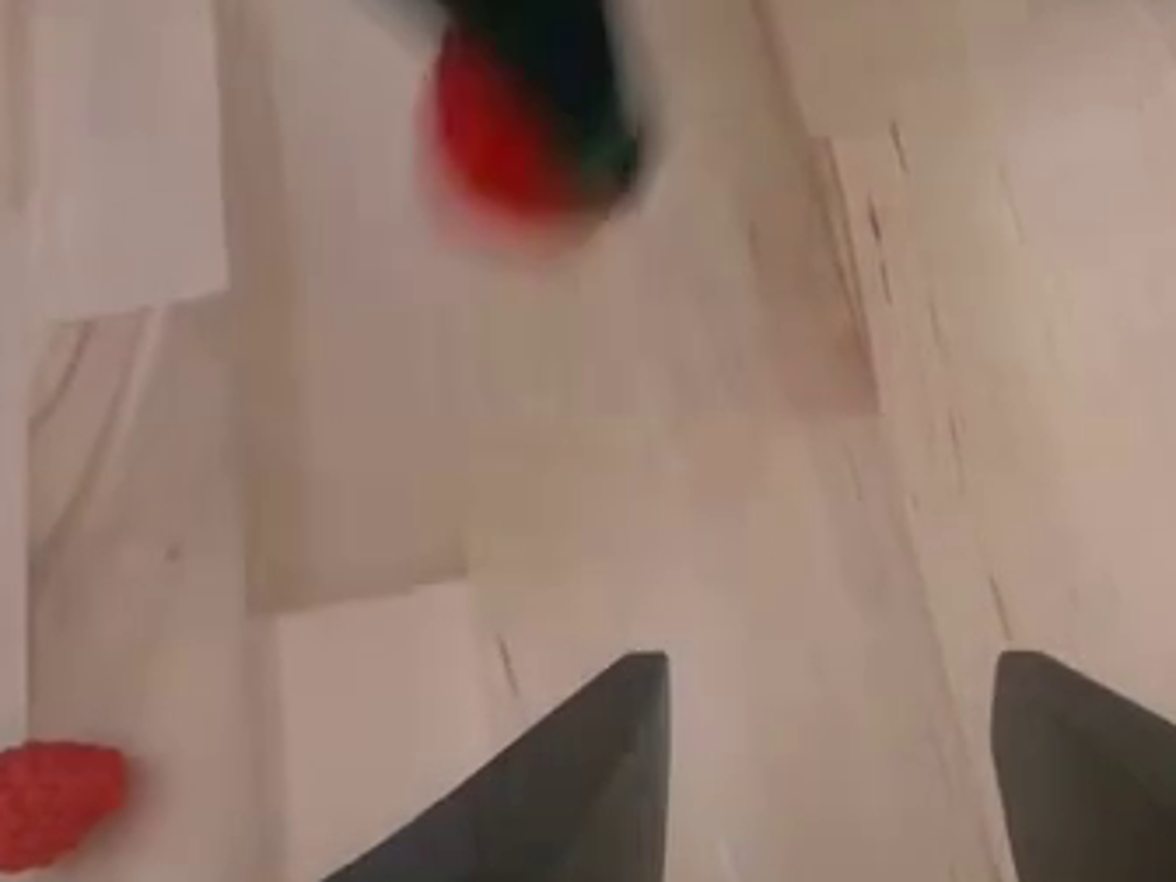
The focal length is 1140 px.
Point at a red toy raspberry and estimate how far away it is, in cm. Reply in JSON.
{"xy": [43, 789], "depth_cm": 20.6}
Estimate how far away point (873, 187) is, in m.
0.266
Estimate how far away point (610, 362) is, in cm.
25.2
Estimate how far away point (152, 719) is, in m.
0.227
